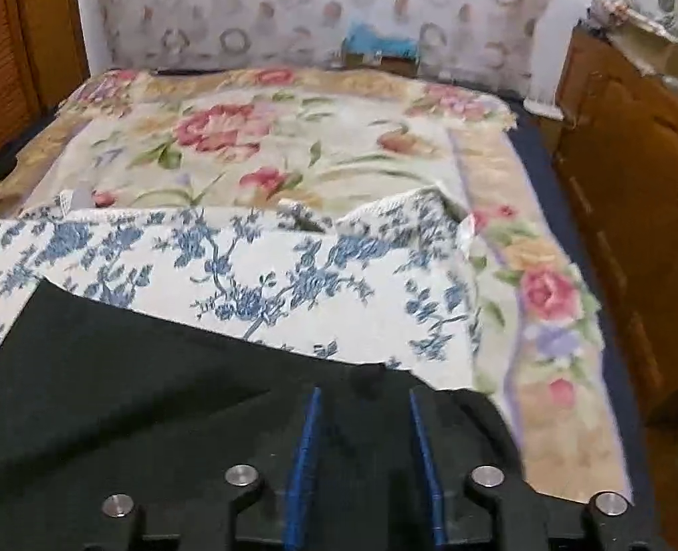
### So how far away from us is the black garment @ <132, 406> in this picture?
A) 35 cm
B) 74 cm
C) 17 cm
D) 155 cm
C

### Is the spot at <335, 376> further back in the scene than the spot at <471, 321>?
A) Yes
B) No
B

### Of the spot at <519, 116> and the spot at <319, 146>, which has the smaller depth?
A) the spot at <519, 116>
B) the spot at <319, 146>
B

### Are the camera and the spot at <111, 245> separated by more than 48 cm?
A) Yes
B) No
B

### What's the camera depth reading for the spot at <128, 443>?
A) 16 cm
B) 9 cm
A

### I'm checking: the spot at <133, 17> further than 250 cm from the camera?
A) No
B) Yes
A

